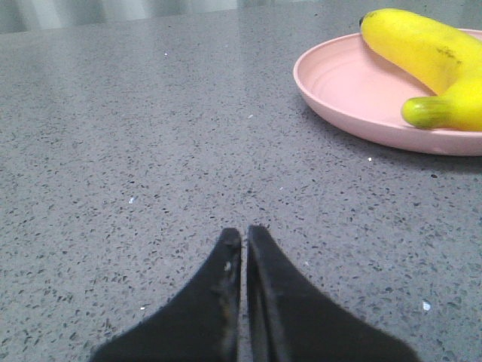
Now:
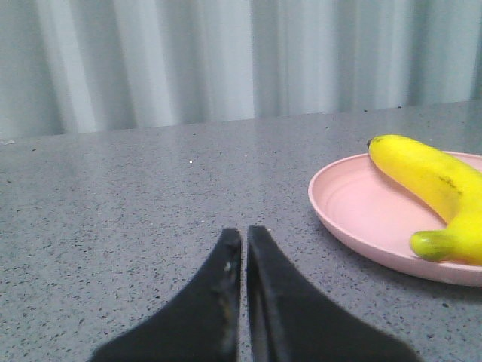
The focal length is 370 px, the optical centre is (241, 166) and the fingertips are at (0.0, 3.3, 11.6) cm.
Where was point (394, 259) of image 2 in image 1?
[383, 132]
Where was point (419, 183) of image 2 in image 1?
[415, 59]
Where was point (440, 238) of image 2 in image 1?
[435, 103]
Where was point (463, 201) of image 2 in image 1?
[462, 70]
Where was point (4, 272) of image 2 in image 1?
out of view
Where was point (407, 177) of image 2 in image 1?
[402, 54]
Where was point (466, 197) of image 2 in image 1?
[465, 65]
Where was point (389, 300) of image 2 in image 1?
[375, 174]
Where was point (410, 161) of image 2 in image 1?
[405, 35]
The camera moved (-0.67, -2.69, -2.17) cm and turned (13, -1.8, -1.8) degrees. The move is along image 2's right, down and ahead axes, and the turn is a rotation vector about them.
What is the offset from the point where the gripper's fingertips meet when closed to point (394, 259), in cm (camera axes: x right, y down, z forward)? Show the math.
In image 1: (383, 132)
Lens distortion: small
Corrected for the turn = (383, 132) rotated by (-13, 1.8, 1.8) degrees = (397, 221)
Parallax in y = 221 - 259 = -38 px
Pixels from centre = 221 - 166 = 55 px
Depth = (focal length * move down - pixels from centre * move ahead) / parallax = (370 * (-2.69) - 55 * (-2.17)) / (-38) = (-995.3 - (-119.35)) / (-38) = -875.95 / (-38) = 23.1 cm
Right of the camera ~ 9.4 cm
Down from the camera ~ 5.8 cm
Offset = (right, down, depth) - fingertips = (9.4, 5.8, 23.1) - (0.0, 3.3, 11.6) = (9.4, 2.5, 11.5) cm
Is that point where the fingertips would close? no
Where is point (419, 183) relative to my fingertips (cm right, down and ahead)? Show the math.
In image 1: (415, 59)
Lens distortion: small
Corrected for the turn = (415, 59) rotated by (-13, 1.8, 1.8) degrees = (425, 150)
Parallax in y = 150 - 183 = -33 px
Pixels from centre = 150 - 166 = -16 px
Depth = (focal length * move down - pixels from centre * move ahead) / parallax = (370 * (-2.69) - (-16) * (-2.17)) / (-33) = (-995.3 - 34.72) / (-33) = -1030.02 / (-33) = 31.2 cm
Right of the camera = (x - centre x) * depth / focal length = (419 - 241) * 31.2 / 370 = 15.0 cm
Down from the camera = (y - centre y) * depth / focal length = (183 - 166) * 31.2 / 370 = 1.4 cm
Offset = (right, down, depth) - fingertips = (15.0, 1.4, 31.2) - (0.0, 3.3, 11.6) = (15.0, -1.9, 19.6) cm
Is that point where the fingertips would close? no
